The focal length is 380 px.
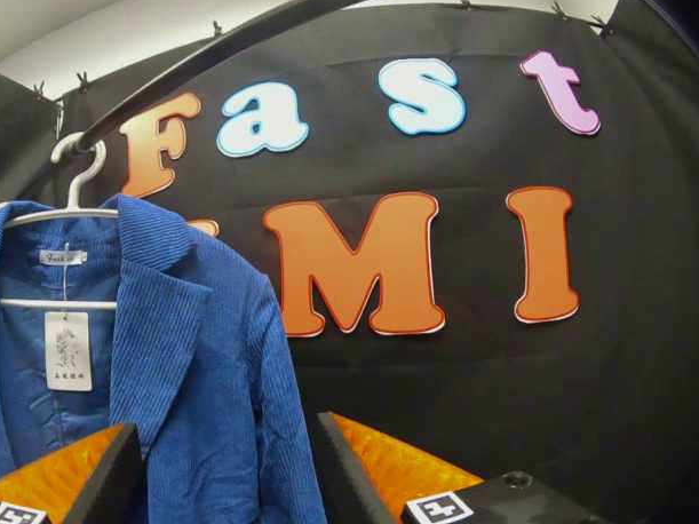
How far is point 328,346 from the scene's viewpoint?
0.815m

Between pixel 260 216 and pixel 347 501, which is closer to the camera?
pixel 347 501

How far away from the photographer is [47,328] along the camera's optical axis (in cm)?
26.9

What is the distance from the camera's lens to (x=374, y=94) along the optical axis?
86.8 centimetres

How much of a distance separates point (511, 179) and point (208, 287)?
0.741 metres

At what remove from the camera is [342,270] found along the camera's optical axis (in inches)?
32.42

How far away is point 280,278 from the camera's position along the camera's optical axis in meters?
0.841

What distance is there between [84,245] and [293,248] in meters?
0.553

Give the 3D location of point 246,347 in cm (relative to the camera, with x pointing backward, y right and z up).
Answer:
(-32.2, -9.2, -9.1)

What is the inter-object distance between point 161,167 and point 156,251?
0.780 metres

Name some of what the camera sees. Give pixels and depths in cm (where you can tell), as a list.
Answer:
- blue corduroy jacket [181, 419]: 28.4 cm
- white hanger [66, 212]
- black rail [307, 1]: 16.6 cm

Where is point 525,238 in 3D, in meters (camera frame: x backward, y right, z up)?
(-0.766, 0.408, 0.058)

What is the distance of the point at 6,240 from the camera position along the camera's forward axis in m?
0.252

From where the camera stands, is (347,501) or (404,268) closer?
(347,501)

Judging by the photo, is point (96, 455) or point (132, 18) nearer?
point (96, 455)

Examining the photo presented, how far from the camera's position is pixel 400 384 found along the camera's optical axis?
78.3cm

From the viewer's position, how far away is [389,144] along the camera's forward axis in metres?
0.839

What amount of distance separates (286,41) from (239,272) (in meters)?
1.002
